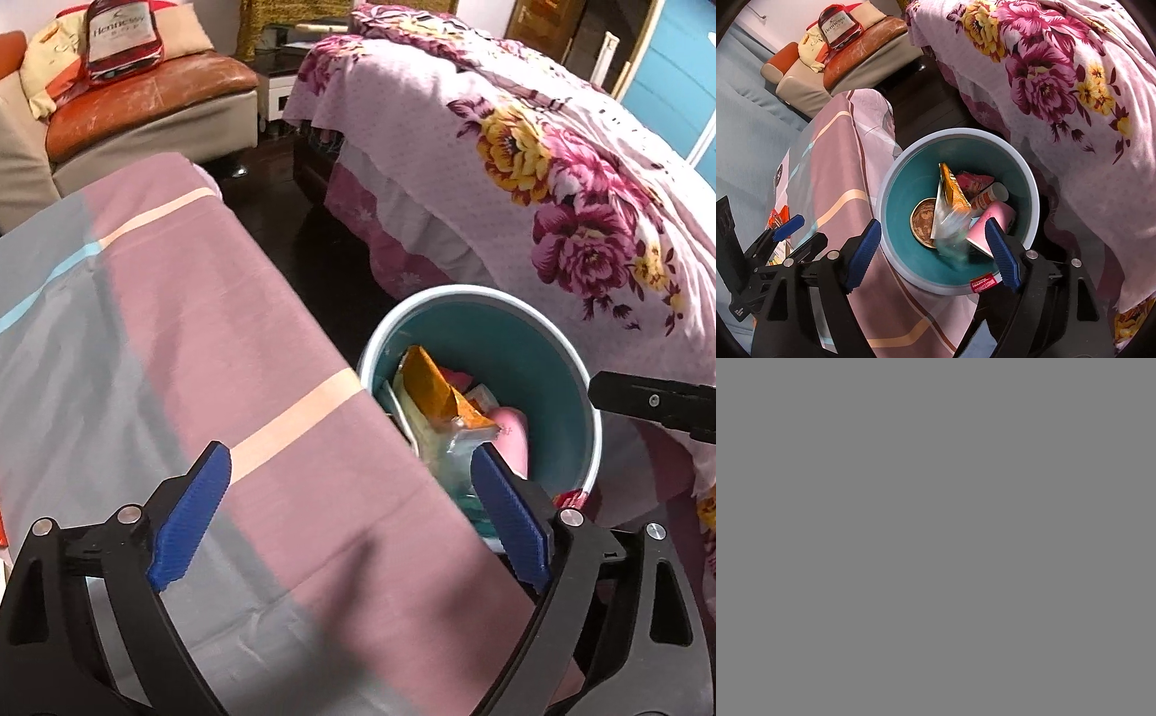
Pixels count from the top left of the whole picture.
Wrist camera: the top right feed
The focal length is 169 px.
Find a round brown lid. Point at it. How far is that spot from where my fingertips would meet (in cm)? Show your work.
Where the fingertips would meet: pixel (935, 224), depth ~ 12.9 cm
Round brown lid: pixel (924, 218), depth ~ 33.3 cm
Forward = object depth - fingertip depth = 33.3 - 12.9 = 20.4 cm
Right of the fingertips ~ -2.1 cm
Down from the fingertips ~ 4.3 cm
Total distance = sqrt(forward**2 + right**2 + down**2) = sqrt(20.4**2 + (-2.1)**2 + 4.3**2) = 21.0 cm
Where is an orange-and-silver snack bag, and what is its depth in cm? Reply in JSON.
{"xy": [949, 193], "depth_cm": 29.7}
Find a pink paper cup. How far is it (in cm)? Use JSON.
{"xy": [1001, 212], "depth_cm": 25.8}
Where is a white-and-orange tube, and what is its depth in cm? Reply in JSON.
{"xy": [987, 198], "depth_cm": 31.1}
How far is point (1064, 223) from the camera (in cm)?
24.6
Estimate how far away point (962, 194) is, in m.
0.286
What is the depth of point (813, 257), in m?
0.119
